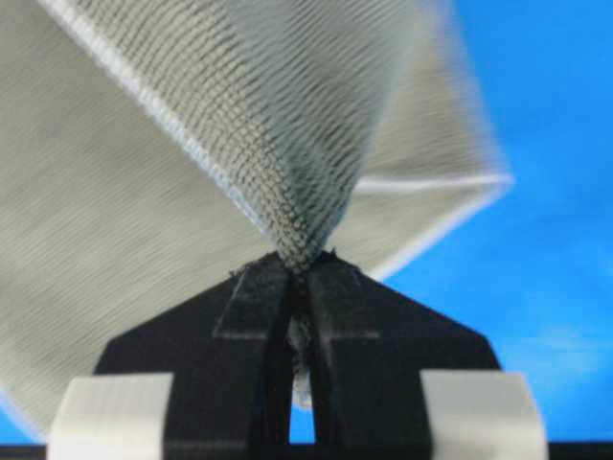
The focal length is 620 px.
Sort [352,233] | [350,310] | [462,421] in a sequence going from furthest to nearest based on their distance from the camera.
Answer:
[352,233]
[350,310]
[462,421]

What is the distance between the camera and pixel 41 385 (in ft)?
0.98

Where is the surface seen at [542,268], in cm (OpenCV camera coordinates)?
(12.6, 1.6, 32.7)

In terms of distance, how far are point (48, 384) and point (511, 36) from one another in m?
0.28

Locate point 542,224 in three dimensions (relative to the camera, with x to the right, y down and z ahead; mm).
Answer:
(124, -7, 323)

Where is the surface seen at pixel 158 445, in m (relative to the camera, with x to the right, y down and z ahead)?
(-0.018, 0.026, 0.077)

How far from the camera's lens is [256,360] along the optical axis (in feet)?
0.31

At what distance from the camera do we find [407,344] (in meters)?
0.10

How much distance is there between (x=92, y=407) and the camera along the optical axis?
0.08m

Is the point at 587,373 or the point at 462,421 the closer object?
the point at 462,421

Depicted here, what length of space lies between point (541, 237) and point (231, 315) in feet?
0.84

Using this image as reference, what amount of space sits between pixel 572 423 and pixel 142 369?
324 mm

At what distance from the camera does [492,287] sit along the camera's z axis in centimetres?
32.7

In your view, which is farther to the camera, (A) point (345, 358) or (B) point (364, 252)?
(B) point (364, 252)

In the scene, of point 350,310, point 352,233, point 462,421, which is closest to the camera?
point 462,421

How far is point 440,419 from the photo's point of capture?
0.259ft

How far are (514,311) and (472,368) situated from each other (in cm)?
25.9

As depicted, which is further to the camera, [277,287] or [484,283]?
[484,283]

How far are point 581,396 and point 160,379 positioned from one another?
31.8cm

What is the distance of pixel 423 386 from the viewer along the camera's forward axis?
83 mm

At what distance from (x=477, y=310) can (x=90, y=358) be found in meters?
0.20

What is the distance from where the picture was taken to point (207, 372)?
0.09 metres

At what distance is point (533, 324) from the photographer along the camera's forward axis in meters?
0.33
